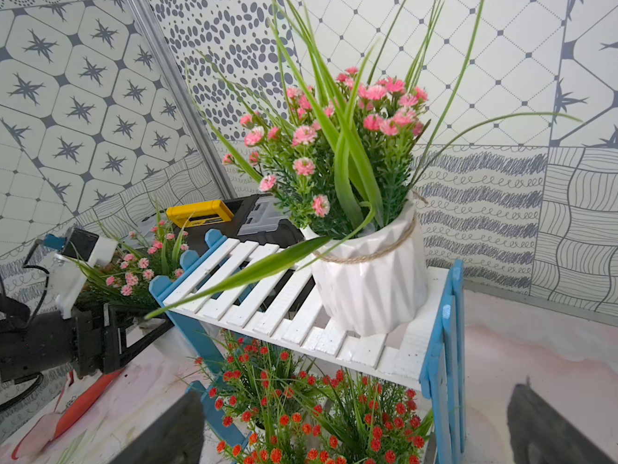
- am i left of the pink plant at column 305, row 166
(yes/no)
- no
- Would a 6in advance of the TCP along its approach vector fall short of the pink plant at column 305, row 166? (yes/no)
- no
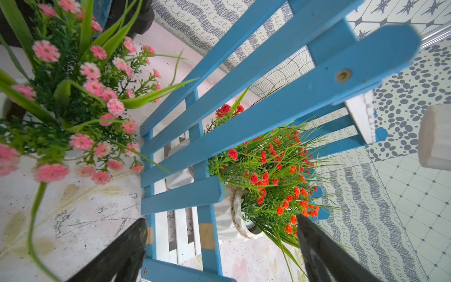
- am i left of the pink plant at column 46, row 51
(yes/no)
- no
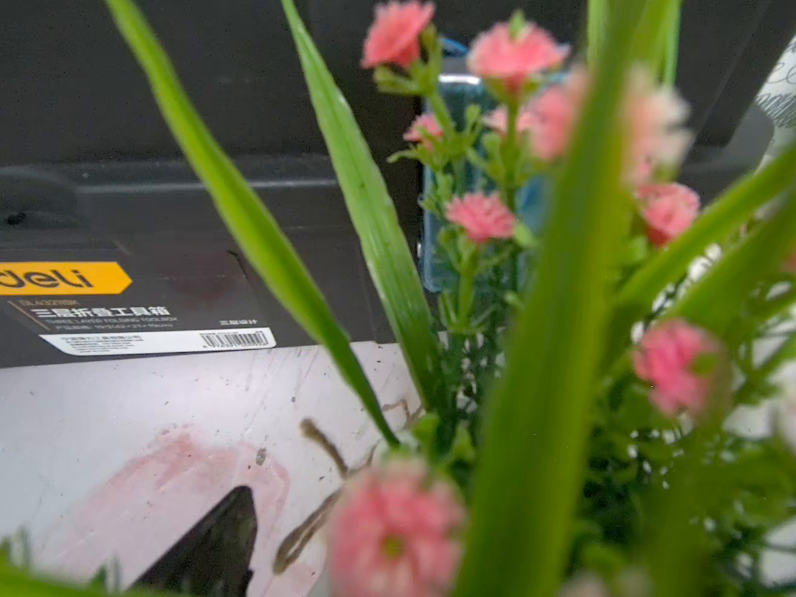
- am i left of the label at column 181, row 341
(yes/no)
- no
